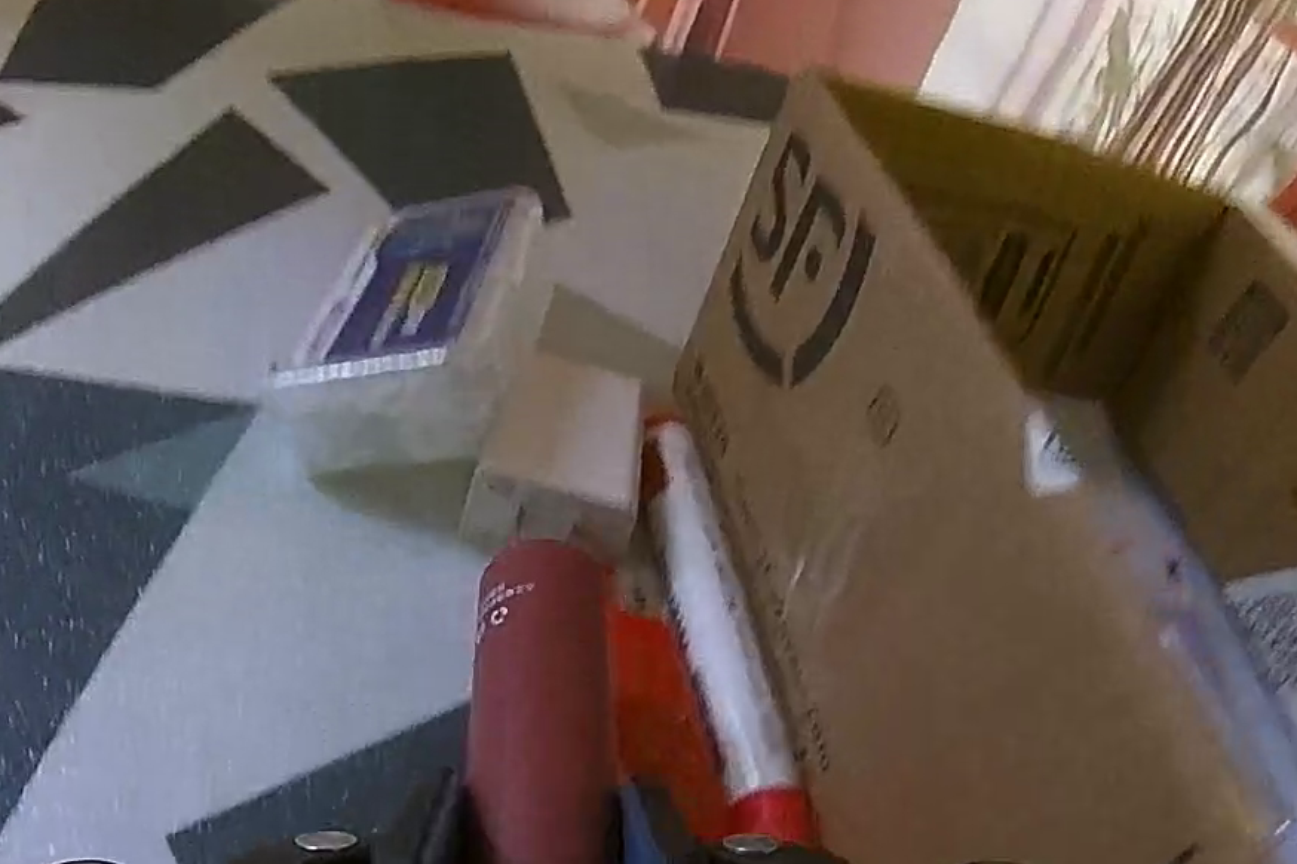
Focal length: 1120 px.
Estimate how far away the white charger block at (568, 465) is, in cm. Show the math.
Physical size ≈ 3.3 cm
Endpoints: (486, 442), (637, 486)
Apparent size = √((637 − 486)² + (486 − 442)²) = 157 px
Distance from the camera = focal length × physical size / apparent size = 1120 × 3.3 / 157 = 23.5 cm
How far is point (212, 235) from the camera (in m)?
0.296
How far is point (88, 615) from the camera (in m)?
0.205
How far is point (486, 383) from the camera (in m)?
0.221
